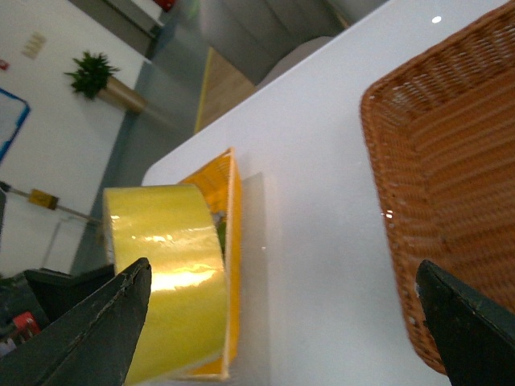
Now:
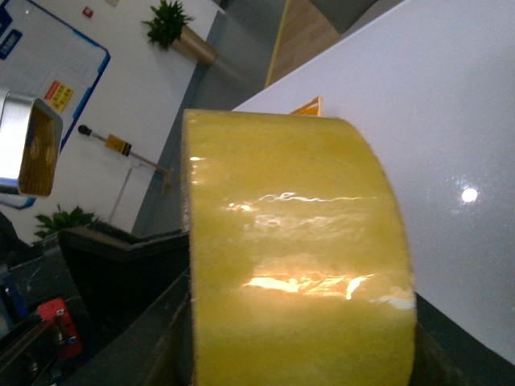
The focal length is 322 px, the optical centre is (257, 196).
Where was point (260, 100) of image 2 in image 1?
[185, 150]
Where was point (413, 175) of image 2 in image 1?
[308, 206]
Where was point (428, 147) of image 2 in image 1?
[317, 183]
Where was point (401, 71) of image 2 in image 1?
[295, 123]
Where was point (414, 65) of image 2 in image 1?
[303, 118]
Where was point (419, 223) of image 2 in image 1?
[315, 244]
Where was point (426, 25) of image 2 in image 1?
[309, 87]
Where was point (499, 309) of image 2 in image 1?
[370, 302]
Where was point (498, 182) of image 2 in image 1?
[363, 206]
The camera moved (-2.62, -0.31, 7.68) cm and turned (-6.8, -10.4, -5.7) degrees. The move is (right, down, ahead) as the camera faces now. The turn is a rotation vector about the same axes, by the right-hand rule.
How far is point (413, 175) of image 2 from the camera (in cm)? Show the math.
Match in image 1: (308, 206)
Lens distortion: small
Corrected for the turn = (308, 206) rotated by (6.8, 10.4, 5.7) degrees = (371, 176)
Disparity in x = 371 - 413 = -42 px
Pixels from centre = 371 - 257 = 114 px
Depth = (focal length * move right - pixels from centre * move ahead) / disparity = (322 * (-2.62) - 114 * 7.68) / (-42) = (-843.64 - 875.52) / (-42) = -1719.16 / (-42) = 40.9 cm
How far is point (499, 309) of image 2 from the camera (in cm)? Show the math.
Match in image 1: (370, 302)
Lens distortion: small
Corrected for the turn = (370, 302) rotated by (6.8, 10.4, 5.7) degrees = (425, 282)
Disparity in x = 425 - 499 = -74 px
Pixels from centre = 425 - 257 = 168 px
Depth = (focal length * move right - pixels from centre * move ahead) / disparity = (322 * (-2.62) - 168 * 7.68) / (-74) = (-843.64 - 1290.24) / (-74) = -2133.88 / (-74) = 28.8 cm
